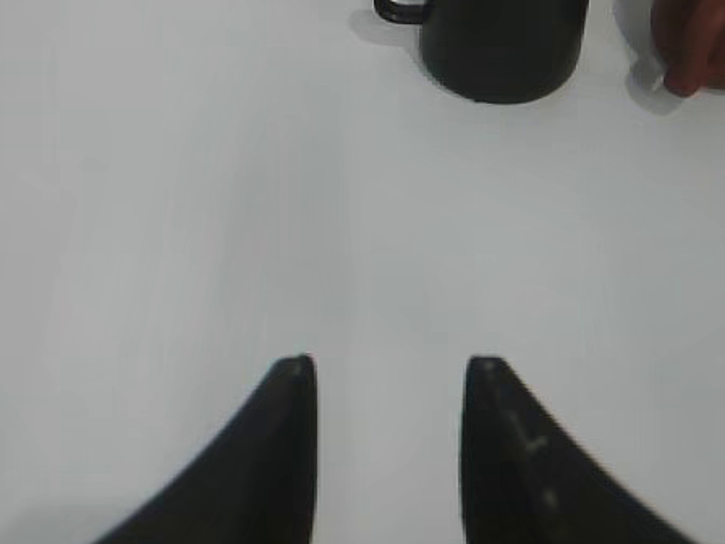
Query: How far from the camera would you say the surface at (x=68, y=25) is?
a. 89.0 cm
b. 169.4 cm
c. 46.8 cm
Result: c
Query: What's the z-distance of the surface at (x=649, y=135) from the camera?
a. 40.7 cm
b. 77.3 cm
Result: a
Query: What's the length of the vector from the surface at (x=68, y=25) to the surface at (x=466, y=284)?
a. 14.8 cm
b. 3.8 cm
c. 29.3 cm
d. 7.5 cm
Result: c
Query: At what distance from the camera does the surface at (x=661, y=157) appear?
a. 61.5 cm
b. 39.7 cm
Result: b
